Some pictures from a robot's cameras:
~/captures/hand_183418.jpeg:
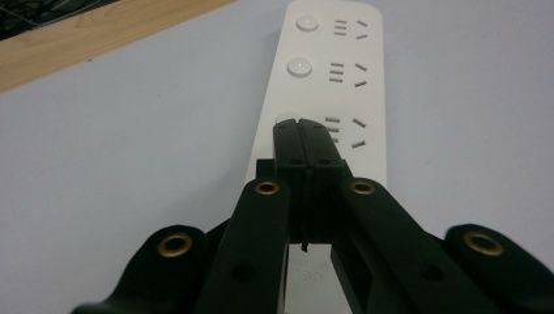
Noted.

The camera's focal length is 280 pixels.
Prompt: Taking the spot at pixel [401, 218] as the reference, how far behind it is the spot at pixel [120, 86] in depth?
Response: 14.3 centimetres, approximately.

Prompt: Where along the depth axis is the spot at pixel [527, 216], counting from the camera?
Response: The camera is 15.7 centimetres from the spot at pixel [527, 216].

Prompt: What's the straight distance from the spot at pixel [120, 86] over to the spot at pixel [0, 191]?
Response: ~9.7 centimetres

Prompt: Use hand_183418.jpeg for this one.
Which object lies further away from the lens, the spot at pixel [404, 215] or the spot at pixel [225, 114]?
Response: The spot at pixel [225, 114] is the farther one.

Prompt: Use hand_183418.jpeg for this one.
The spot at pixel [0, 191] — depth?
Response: Approximately 17.0 centimetres.

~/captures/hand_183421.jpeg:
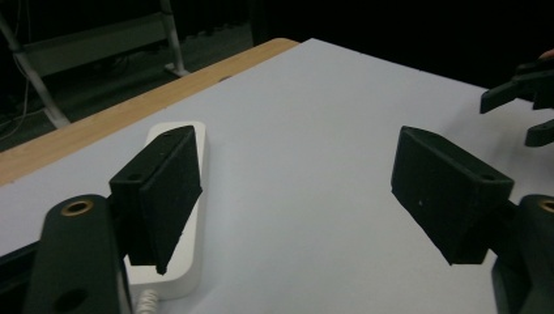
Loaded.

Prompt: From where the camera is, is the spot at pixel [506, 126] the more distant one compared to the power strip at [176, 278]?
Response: yep

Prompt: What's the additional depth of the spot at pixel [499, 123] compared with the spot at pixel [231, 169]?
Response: 7.9 centimetres more distance.

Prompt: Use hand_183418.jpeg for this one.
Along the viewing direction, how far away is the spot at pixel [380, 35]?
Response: About 18.6 centimetres from the camera.

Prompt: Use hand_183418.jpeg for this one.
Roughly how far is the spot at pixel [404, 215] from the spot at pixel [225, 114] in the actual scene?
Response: About 14.9 centimetres, straight-line.

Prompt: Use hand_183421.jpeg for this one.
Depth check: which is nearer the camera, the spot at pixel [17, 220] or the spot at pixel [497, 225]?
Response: The spot at pixel [497, 225], I think.

